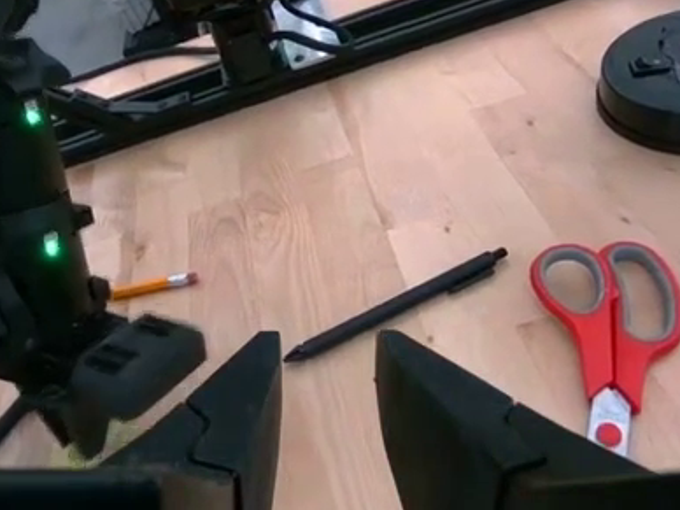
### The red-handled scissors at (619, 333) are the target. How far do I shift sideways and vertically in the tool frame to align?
Go 16.1 cm right and 7.7 cm down.

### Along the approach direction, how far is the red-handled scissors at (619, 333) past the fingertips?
Approx. 15.1 cm.

